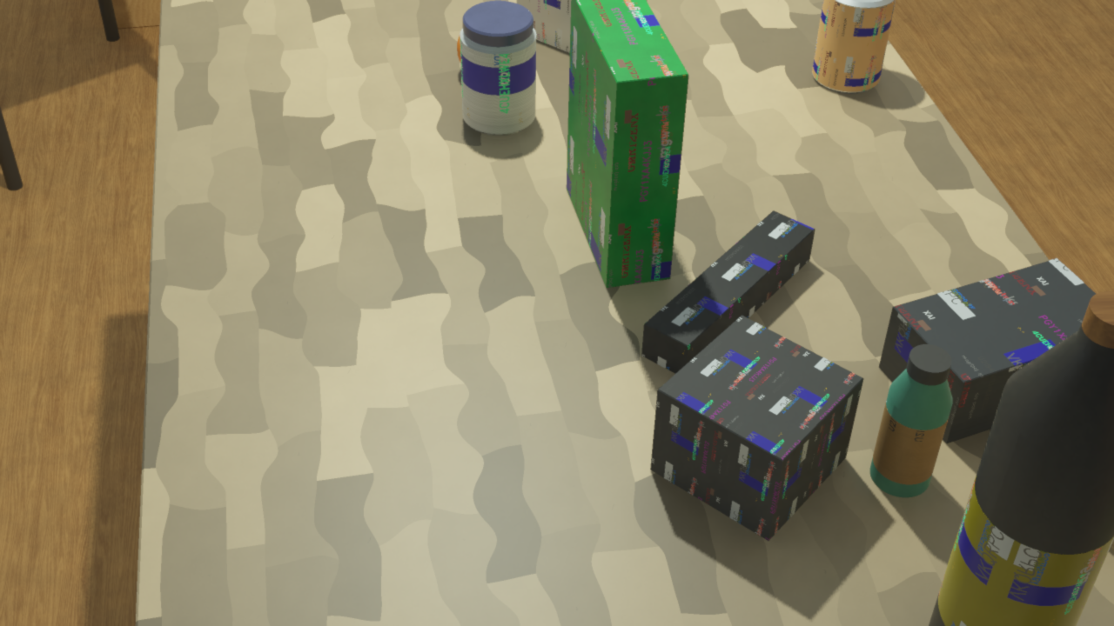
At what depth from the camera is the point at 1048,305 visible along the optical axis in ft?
3.718

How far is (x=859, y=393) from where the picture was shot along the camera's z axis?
104.6 cm

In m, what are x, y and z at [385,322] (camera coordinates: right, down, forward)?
(-0.150, 0.009, 1.208)

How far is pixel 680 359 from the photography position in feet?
3.775

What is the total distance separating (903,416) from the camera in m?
1.015

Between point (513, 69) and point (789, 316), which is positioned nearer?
point (789, 316)

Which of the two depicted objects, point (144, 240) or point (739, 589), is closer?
point (739, 589)

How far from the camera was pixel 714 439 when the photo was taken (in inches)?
39.76

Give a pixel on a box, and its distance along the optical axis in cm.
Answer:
(754, 425), 99.8 cm

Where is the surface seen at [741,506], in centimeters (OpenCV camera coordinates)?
(13.7, 14.4, 103.0)

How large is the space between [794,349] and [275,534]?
414mm

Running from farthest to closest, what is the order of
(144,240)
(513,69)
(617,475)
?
(144,240)
(513,69)
(617,475)

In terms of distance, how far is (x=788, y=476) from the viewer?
99.7 centimetres

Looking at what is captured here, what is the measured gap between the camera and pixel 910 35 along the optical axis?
3009 mm

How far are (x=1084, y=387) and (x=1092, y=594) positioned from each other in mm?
295

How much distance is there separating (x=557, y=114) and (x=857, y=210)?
33.3 centimetres

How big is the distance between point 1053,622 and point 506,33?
0.760m

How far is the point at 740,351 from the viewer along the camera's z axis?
3.467ft
